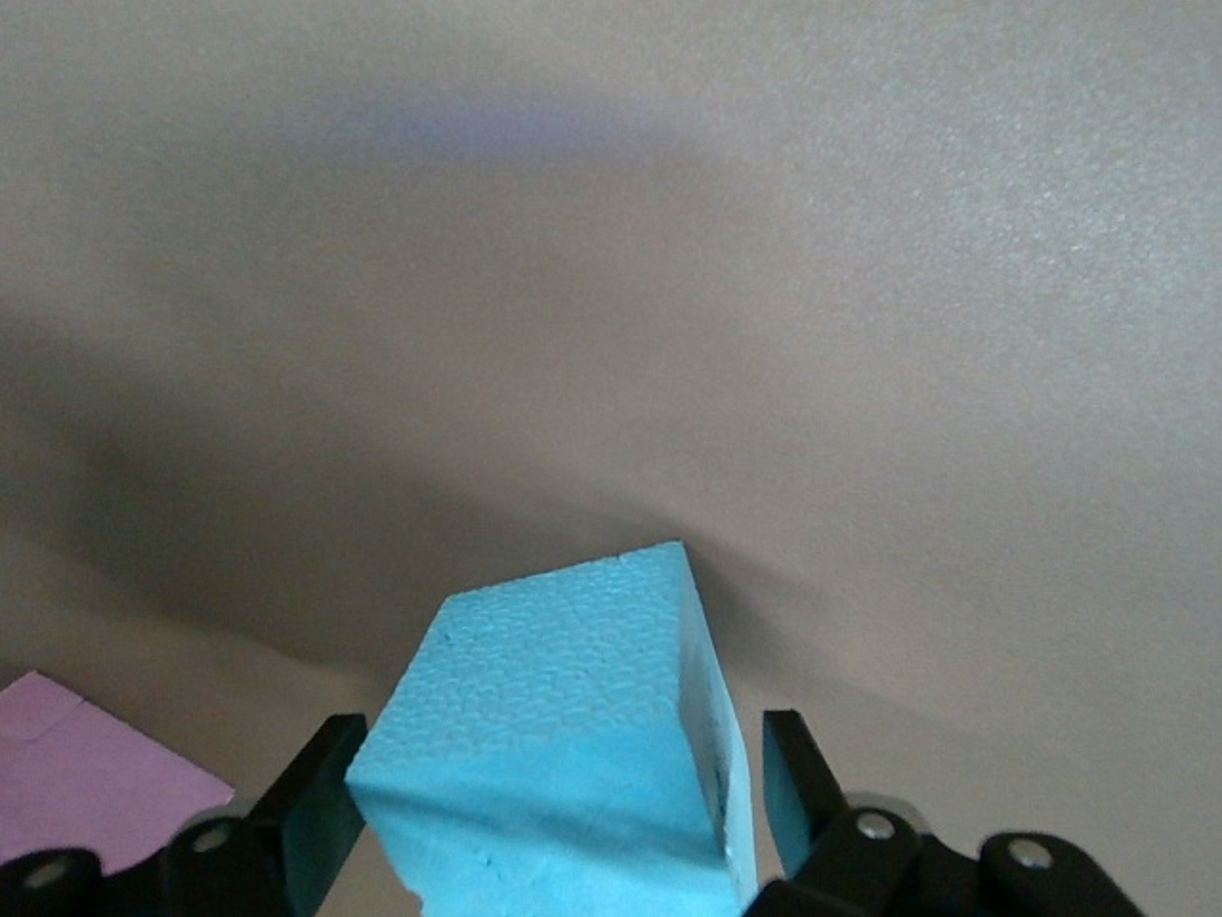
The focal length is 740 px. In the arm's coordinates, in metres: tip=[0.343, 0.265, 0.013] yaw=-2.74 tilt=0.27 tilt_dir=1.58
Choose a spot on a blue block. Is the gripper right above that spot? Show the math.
Blue block: at (554, 746)
Spot straight below the gripper: (566, 730)
Error right in the image ≈ 0.006 m
Error up in the image ≈ 0.034 m (measured in the arm's xy plane; from this camera angle, the point appears below the landing spot)
Image right, in the arm's axes = (cos(yaw), sin(yaw)) = (cos(-2.74), sin(-2.74)) = (-0.920, -0.391)
Image up, in the arm's axes = (-sin(yaw), cos(yaw)) = (0.391, -0.920)
Move = error right × image right + error up × image up = 0.006 × (-0.920, -0.391) + 0.034 × (0.391, -0.920) = (0.008, -0.034) m
Target = tip + move = (0.343, 0.265) + (0.008, -0.034) = (0.351, 0.231) m
Length of the move = √(0.008² + (-0.034)²) = 0.035 m
Lined up (within 0.02 m)? 0.035 ≥ 0.02, so no
